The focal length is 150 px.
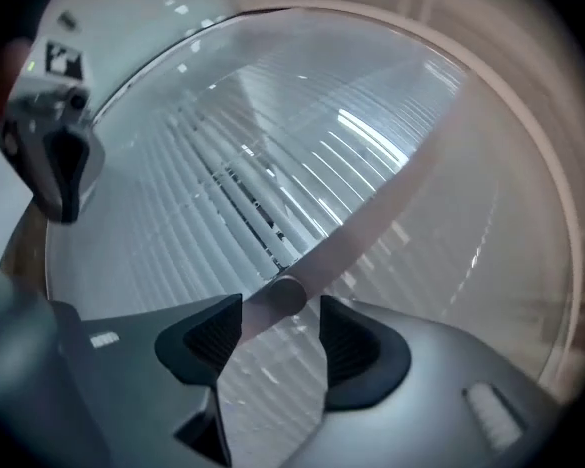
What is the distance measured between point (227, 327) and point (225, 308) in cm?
1.2

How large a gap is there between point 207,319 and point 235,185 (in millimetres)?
161

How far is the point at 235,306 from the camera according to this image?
0.257ft

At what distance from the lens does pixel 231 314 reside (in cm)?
7.4

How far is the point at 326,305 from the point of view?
0.082 meters

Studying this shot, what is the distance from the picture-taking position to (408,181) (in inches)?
5.46

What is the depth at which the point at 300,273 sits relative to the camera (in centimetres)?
12.7

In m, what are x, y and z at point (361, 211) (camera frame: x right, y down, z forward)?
(0.065, -0.021, 0.136)

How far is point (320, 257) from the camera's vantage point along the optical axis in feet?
0.424

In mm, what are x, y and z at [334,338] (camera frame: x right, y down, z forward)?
(23, 58, 74)

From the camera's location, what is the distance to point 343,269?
128mm

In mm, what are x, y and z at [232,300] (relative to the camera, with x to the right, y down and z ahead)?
(-33, 37, 77)

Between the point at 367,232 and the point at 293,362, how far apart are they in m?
0.144

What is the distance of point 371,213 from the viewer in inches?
5.31

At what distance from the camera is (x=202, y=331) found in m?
0.050
